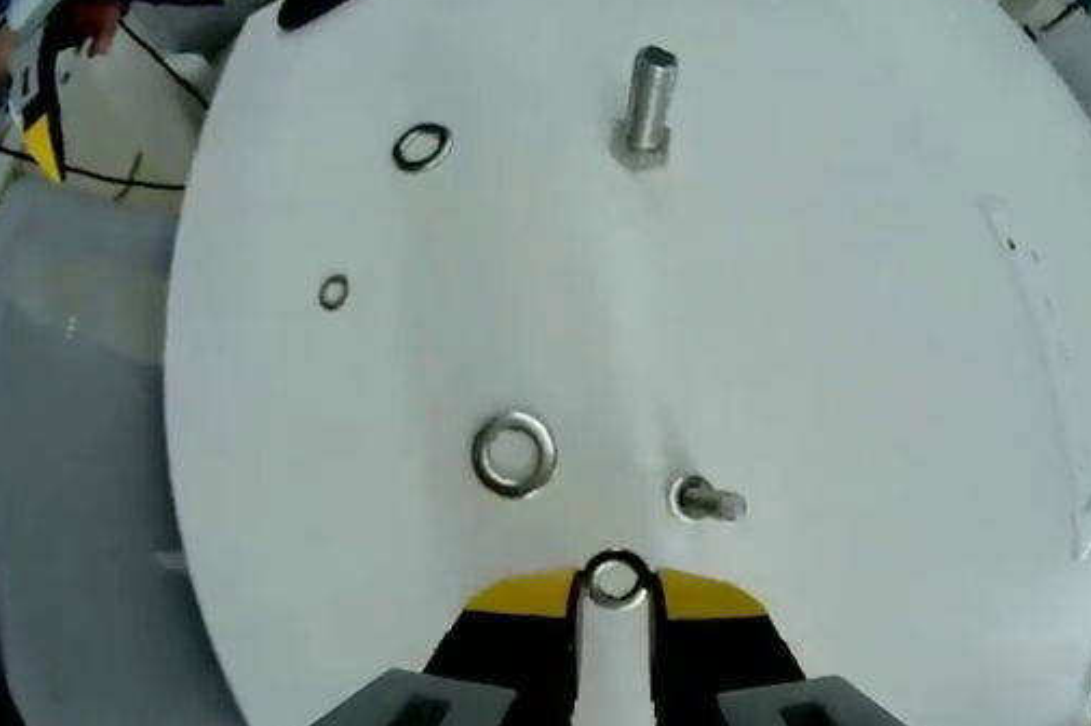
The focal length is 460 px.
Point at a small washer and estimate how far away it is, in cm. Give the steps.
Position in the image: (521, 422)
Edge pixels: (484, 425), (544, 484)
Size in pixels = √((544 - 484)² + (484 - 425)²) = 84 px
Real size ≈ 3.5 cm
Distance from the camera = focal length · real size / size in pixels = 460 · 3.5 / 84 = 19.2 cm
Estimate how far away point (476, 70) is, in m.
0.233
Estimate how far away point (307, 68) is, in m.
0.237
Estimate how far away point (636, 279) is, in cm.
20.5
